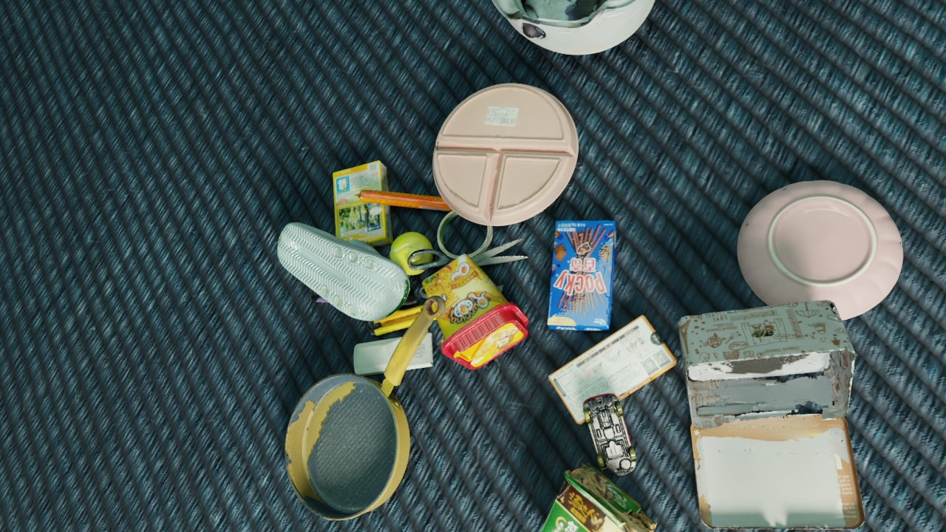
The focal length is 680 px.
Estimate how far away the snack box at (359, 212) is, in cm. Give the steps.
Edge pixels: (368, 162), (374, 246)
Actual size parallel to the image plane ≈ 13.5 cm
Size in pixels = √((374 − 368)² + (246 − 162)²) = 84 px
Distance from the camera = focal length × actual size ÷ size in pixels = 680 × 13.5 ÷ 84 = 109.3 cm
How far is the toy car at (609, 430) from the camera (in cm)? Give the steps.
Edge pixels: (598, 395), (622, 475)
Actual size parallel to the image plane ≈ 10.7 cm
Size in pixels = √((622 − 598)² + (475 − 395)²) = 84 px
Distance from the camera = focal length × actual size ÷ size in pixels = 680 × 10.7 ÷ 84 = 86.6 cm
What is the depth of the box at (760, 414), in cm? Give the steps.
Edge pixels: (770, 306), (770, 529)
Actual size parallel to the image plane ≈ 26.2 cm
Size in pixels = 529 − 306 = 223 px
Distance from the camera = focal length × actual size ÷ size in pixels = 680 × 26.2 ÷ 223 = 79.9 cm
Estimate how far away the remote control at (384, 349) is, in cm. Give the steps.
Edge pixels: (353, 361), (433, 349)
Actual size parallel to the image plane ≈ 11.9 cm
Size in pixels = √((433 − 353)² + (361 − 349)²) = 81 px
Distance from the camera = focal length × actual size ÷ size in pixels = 680 × 11.9 ÷ 81 = 99.9 cm
